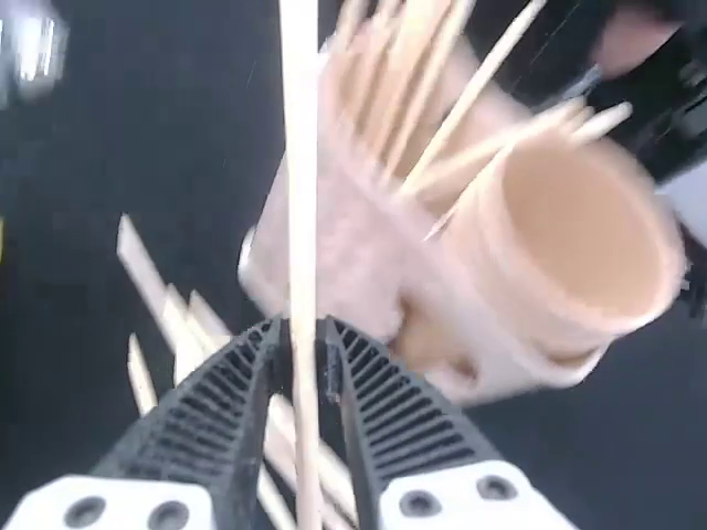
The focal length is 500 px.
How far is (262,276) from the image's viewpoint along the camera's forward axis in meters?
0.31

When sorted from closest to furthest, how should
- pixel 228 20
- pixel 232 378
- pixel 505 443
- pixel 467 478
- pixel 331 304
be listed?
1. pixel 467 478
2. pixel 232 378
3. pixel 331 304
4. pixel 505 443
5. pixel 228 20

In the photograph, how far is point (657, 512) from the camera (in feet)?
1.09

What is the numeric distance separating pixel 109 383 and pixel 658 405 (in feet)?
1.21

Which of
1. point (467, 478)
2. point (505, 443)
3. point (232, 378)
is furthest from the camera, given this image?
point (505, 443)

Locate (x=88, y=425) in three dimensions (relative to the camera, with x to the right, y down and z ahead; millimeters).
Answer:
(-130, 84, 253)

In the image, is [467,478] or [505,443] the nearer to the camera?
[467,478]

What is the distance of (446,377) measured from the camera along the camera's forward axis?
237mm

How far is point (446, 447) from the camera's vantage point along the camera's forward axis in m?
0.09

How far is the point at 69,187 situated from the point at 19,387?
0.375ft

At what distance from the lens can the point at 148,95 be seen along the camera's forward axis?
332 millimetres

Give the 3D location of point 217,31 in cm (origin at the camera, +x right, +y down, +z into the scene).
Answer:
(-9.6, -16.7, 36.9)

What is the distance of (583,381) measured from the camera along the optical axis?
1.163 feet

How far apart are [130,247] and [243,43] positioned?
18.0 centimetres

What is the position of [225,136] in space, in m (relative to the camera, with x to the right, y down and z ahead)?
(-0.082, -0.083, 0.339)

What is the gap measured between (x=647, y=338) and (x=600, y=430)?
0.09 meters

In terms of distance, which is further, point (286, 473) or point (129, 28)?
point (129, 28)

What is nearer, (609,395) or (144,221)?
(144,221)

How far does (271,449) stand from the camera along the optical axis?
274mm

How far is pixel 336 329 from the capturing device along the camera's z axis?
131 millimetres

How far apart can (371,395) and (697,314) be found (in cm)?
42.2

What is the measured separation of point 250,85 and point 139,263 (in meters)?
0.15

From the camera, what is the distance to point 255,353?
0.12 metres
